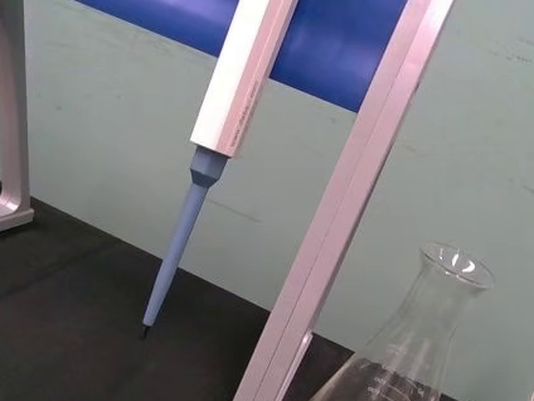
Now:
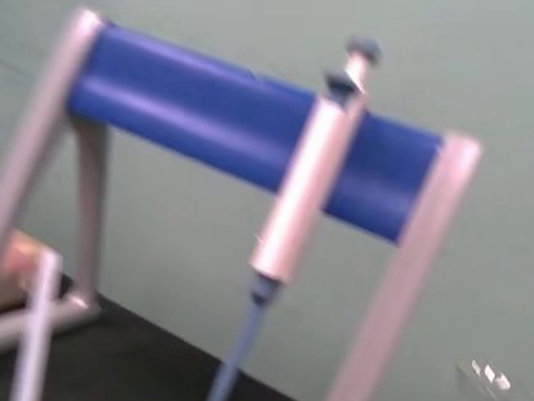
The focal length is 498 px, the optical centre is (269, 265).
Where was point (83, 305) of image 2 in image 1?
[12, 207]
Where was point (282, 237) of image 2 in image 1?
[223, 102]
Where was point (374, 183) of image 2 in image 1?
[332, 39]
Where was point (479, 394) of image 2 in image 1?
[443, 276]
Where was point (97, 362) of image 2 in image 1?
[30, 267]
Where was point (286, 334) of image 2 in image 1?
[243, 241]
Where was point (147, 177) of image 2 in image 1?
[85, 71]
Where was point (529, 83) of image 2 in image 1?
out of view
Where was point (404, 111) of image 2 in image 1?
out of view
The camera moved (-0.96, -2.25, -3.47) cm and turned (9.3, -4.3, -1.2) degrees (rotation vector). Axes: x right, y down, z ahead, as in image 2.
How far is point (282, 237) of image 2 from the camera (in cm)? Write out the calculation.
Same point in image 1: (223, 102)
Lens distortion: small
Without the rotation = (223, 102) rotated by (-9.3, 4.3, 1.2) degrees = (264, 188)
Shift in y = 188 - 237 = -49 px
Pixels from centre = 188 - 265 = -77 px
Depth = (focal length * move down - pixels from centre * move ahead) / shift = (498 * (-2.25) - (-77) * (-3.47)) / (-49) = (-1120.5 - 267.19) / (-49) = -1387.69 / (-49) = 28.3 cm
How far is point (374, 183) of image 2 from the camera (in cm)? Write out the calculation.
Same point in image 1: (332, 39)
Lens distortion: small
Without the rotation = (332, 39) rotated by (-9.3, 4.3, 1.2) degrees = (369, 130)
Shift in y = 130 - 183 = -53 px
Pixels from centre = 130 - 265 = -135 px
Depth = (focal length * move down - pixels from centre * move ahead) / shift = (498 * (-2.25) - (-135) * (-3.47)) / (-53) = (-1120.5 - 468.45) / (-53) = -1588.95 / (-53) = 30.0 cm
